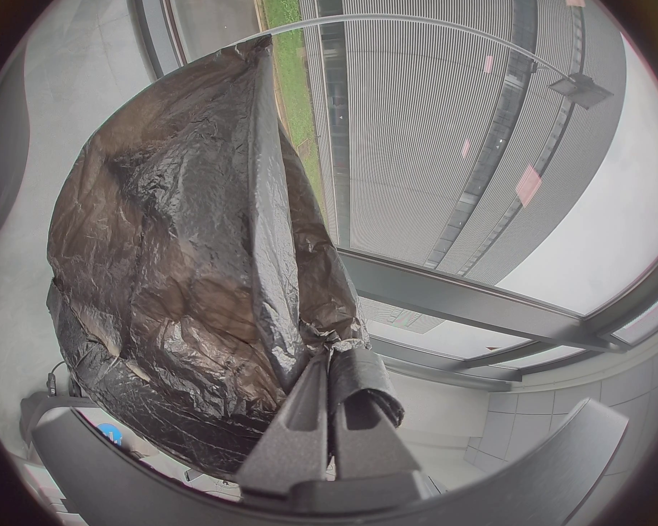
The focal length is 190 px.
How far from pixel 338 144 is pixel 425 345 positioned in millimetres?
1999

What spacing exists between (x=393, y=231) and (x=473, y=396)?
2.88m

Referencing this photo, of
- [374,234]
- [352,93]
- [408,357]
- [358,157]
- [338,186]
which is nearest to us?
[352,93]

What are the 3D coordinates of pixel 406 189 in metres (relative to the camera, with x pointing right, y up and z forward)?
(0.221, 0.210, 0.489)

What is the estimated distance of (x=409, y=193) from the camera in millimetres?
496

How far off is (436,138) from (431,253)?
43.2 cm

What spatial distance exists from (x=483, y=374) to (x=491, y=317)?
2.04 meters

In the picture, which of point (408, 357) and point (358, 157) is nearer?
point (358, 157)

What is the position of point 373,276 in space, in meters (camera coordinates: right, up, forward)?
(0.181, -0.057, 0.750)

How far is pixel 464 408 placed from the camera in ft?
5.74

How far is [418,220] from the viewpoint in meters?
0.56

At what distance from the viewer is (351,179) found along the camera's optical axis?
1.739 ft

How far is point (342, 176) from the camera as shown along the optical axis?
53.4 cm

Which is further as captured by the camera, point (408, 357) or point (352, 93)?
point (408, 357)

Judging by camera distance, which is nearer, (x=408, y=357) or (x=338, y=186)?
(x=338, y=186)

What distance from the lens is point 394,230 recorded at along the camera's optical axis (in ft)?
2.09

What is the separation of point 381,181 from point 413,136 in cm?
15.8

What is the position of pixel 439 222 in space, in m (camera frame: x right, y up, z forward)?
(0.354, 0.127, 0.537)

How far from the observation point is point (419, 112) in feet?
1.02

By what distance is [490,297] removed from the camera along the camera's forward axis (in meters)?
0.64

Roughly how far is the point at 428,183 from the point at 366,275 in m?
0.43

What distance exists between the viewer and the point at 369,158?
452 mm

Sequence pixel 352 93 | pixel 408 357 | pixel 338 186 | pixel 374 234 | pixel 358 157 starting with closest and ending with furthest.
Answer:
pixel 352 93, pixel 358 157, pixel 338 186, pixel 374 234, pixel 408 357
